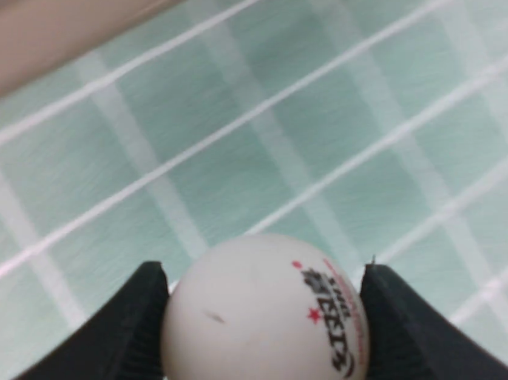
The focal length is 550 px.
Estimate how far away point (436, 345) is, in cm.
8.3
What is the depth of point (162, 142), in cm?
20.2
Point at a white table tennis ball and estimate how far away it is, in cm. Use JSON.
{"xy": [264, 317], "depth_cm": 9.0}
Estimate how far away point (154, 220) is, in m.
0.20
